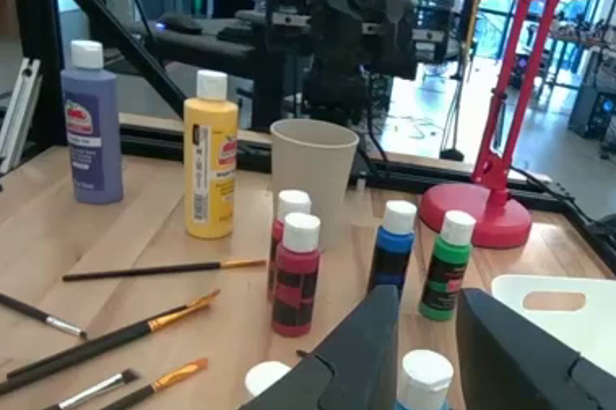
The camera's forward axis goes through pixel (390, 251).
Please provide the x, y, z coordinates, in centimeters, of the yellow bottle in a frame centered at the closed fingertips of the gripper and aligned with the camera (x right, y down, z forward).
=> -16.9, -14.5, 37.1
